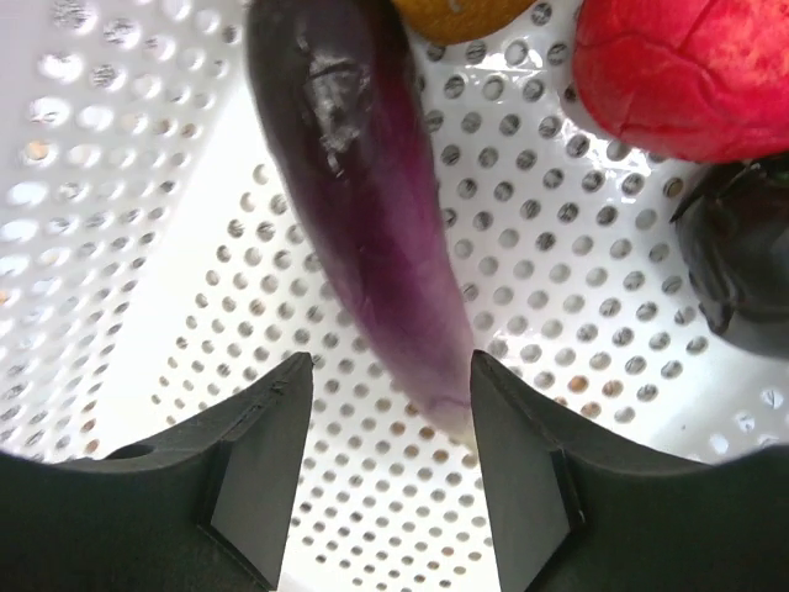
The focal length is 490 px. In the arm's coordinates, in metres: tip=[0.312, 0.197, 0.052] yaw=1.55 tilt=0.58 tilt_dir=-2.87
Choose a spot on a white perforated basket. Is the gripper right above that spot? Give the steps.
White perforated basket: at (163, 278)
Where the gripper would land: (391, 360)
Gap right in the image ≈ -0.099 m
Gap up in the image ≈ 0.013 m
Image right, in the arm's axes = (cos(yaw), sin(yaw)) = (cos(1.55), sin(1.55)) = (0.021, 1.000)
Image up, in the arm's axes = (-sin(yaw), cos(yaw)) = (-1.000, 0.021)
Move = gap right × image right + gap up × image up = -0.099 × (0.021, 1.000) + 0.013 × (-1.000, 0.021) = (-0.015, -0.099) m
Goal = tip + move = (0.312, 0.197) + (-0.015, -0.099) = (0.297, 0.098) m
Distance to move = √((-0.015)² + (-0.099)²) = 0.100 m
Lined up (within 0.02 m)? 0.100 ≥ 0.02, so no
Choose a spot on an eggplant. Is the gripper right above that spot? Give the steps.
Eggplant: at (329, 62)
Where the gripper would land: (391, 360)
Gap right in the image ≈ -0.012 m
Gap up in the image ≈ 0.083 m
Image right, in the arm's axes = (cos(yaw), sin(yaw)) = (cos(1.55), sin(1.55)) = (0.021, 1.000)
Image up, in the arm's axes = (-sin(yaw), cos(yaw)) = (-1.000, 0.021)
Move = gap right × image right + gap up × image up = -0.012 × (0.021, 1.000) + 0.083 × (-1.000, 0.021) = (-0.083, -0.010) m
Goal = tip + move = (0.312, 0.197) + (-0.083, -0.010) = (0.229, 0.187) m
Distance to move = √((-0.083)² + (-0.010)²) = 0.084 m
Lined up (within 0.02 m)? 0.084 ≥ 0.02, so no
